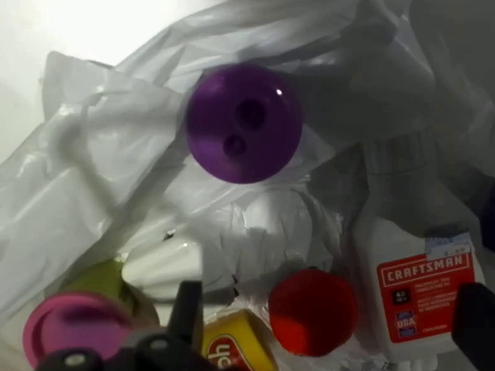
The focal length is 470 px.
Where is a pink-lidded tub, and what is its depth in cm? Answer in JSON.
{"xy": [76, 320], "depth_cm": 20.9}
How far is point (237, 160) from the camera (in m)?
0.18
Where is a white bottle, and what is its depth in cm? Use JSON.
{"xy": [425, 289], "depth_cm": 22.5}
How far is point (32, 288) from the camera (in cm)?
17.9
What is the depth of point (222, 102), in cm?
17.2
